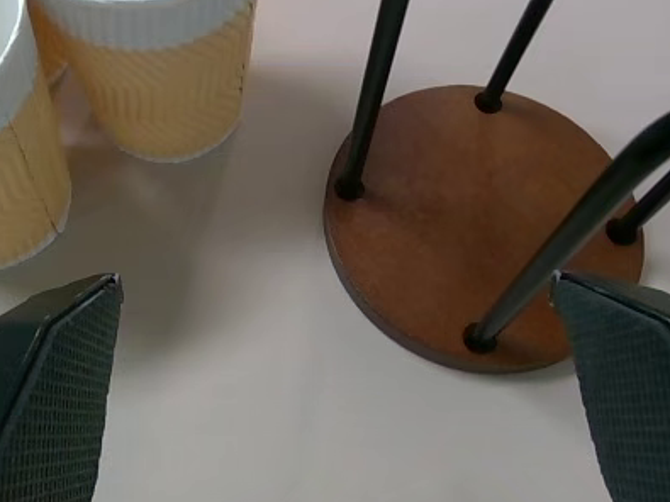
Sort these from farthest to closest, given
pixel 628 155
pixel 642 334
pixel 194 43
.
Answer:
1. pixel 194 43
2. pixel 628 155
3. pixel 642 334

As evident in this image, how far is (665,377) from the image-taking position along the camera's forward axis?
79mm

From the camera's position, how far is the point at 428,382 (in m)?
0.210

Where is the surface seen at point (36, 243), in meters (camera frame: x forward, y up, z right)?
(0.211, 0.002, -0.098)

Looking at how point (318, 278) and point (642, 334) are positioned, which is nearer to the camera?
point (642, 334)

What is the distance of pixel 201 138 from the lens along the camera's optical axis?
0.229 meters

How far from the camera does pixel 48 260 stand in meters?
0.214

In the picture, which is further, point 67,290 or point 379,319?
point 379,319

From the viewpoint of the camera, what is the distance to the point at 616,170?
0.126 meters

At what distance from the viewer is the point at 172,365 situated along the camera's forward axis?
0.664 feet

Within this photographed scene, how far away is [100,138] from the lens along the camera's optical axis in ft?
0.770

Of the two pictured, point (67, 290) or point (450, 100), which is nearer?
point (67, 290)

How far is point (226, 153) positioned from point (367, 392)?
96 mm

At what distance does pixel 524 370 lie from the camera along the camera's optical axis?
0.705 feet

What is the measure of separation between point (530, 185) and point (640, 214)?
0.115ft

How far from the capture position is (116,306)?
96mm

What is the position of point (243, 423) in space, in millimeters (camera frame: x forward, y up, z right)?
(197, -51, -27)

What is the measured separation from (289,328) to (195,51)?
3.49 inches

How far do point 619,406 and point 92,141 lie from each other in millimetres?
199

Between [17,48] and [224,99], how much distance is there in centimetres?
8.0

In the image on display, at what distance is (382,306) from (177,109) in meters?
0.090

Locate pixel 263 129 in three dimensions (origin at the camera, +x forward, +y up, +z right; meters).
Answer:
(0.241, 0.044, -0.026)

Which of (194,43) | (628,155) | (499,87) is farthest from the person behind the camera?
(499,87)
